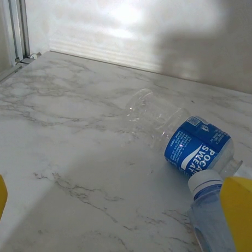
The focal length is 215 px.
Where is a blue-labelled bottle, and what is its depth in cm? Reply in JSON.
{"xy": [193, 145], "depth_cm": 21.8}
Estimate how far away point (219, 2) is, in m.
0.380
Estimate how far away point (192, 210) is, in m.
0.187
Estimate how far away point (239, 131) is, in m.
0.339
